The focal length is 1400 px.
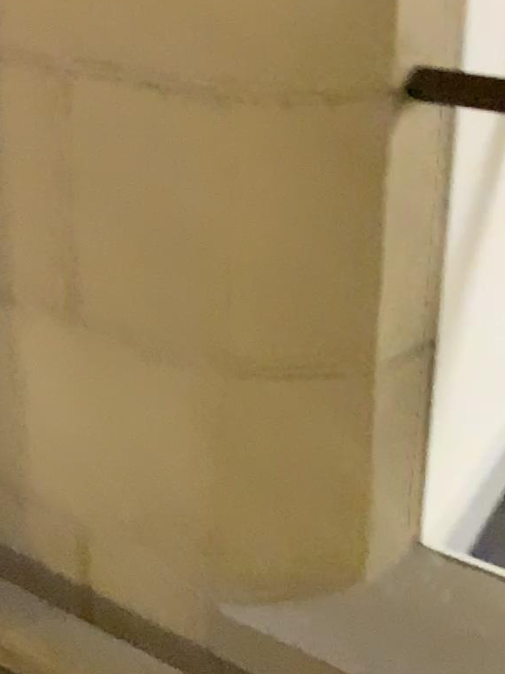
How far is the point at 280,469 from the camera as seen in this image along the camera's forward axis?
2.24 m

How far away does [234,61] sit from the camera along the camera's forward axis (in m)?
2.03

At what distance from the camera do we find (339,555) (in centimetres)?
231

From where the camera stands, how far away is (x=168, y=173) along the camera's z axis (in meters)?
2.15

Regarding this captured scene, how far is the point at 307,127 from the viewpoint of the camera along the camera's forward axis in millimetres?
2043

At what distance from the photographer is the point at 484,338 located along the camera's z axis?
7.92 ft

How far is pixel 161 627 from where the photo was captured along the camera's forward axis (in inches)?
95.8
